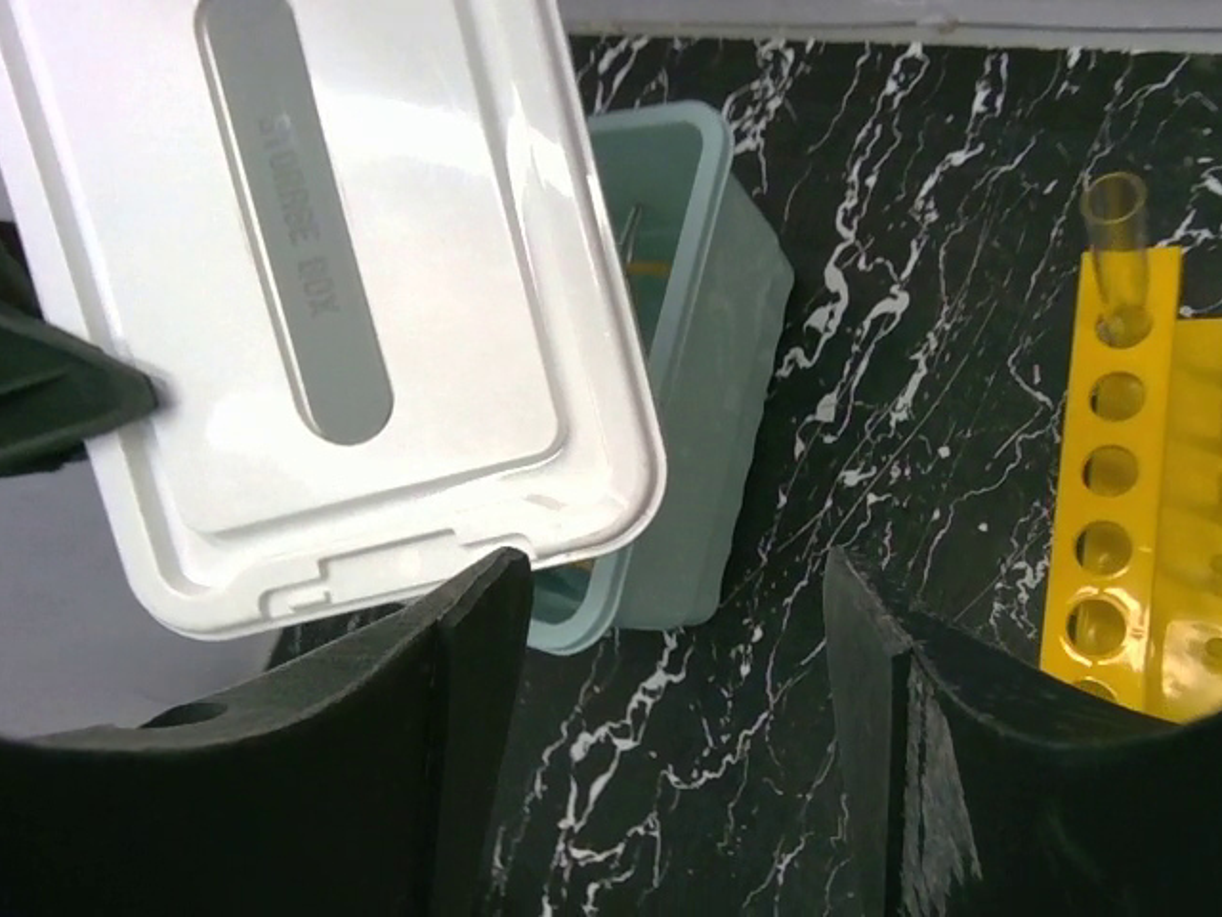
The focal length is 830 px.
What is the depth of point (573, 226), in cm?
28.8
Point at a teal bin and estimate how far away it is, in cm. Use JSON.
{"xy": [711, 304], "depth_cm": 43.9}
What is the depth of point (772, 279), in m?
0.510
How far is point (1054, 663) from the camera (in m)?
0.328
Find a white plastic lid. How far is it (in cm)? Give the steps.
Position in the image: (300, 170)
Opposite edges: (65, 330), (599, 197)
Size in the image = √((599 - 65)² + (330 - 197)²) = 550 px
Physical size ≈ 20.6 cm
Depth = focal length × physical size / size in the image = 830 × 20.6 / 550 = 31.1 cm
